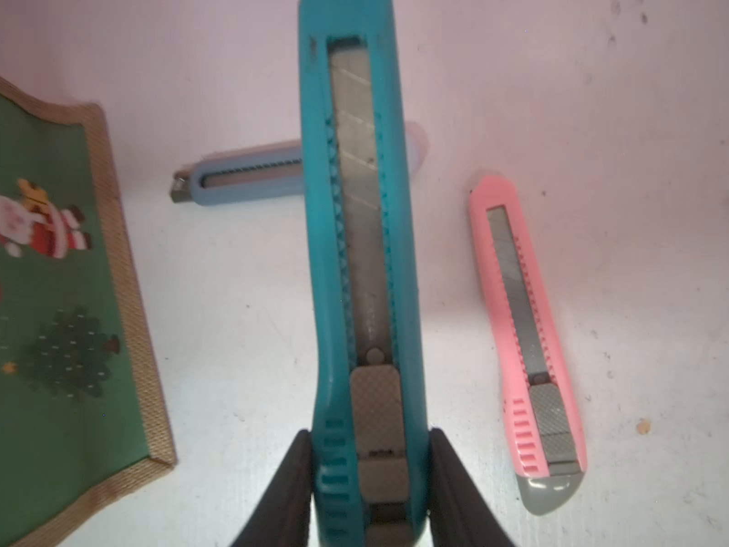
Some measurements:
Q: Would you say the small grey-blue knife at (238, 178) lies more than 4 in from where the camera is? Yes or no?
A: yes
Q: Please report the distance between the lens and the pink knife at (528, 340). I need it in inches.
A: about 6.3 in
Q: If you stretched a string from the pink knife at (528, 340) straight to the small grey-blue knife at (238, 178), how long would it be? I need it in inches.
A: about 7.6 in
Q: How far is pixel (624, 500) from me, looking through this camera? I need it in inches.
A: about 6.1 in
